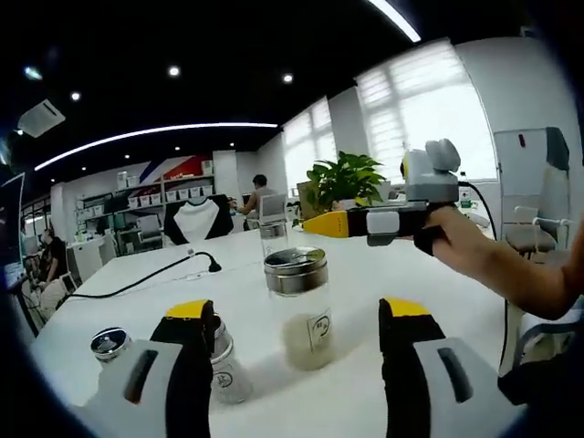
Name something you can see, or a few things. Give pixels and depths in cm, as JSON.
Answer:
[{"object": "seasoning bottle", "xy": [302, 306], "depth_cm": 14.2}, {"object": "smaller jar", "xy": [225, 365], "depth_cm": 10.6}, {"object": "white desk", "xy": [365, 265], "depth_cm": 41.0}]

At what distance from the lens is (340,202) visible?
846 millimetres

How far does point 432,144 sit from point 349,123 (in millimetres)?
2825

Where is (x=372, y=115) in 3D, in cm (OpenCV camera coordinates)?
(102.6, -141.5, 223.7)

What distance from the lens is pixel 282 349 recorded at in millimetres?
188

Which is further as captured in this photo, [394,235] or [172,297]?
[172,297]

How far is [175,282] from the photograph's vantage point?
40.4 centimetres

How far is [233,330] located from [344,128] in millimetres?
2986

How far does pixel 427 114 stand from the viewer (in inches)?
63.21

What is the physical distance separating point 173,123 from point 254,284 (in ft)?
14.216

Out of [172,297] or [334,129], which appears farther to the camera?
[334,129]

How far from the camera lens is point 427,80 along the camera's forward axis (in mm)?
1431

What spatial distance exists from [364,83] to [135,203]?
5.351m

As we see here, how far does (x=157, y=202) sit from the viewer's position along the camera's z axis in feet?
12.306

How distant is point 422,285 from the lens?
26.7 centimetres

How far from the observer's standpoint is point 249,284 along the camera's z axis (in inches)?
15.18

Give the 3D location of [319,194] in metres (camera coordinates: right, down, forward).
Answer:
(0.105, -0.114, 0.930)

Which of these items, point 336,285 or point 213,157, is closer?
point 336,285
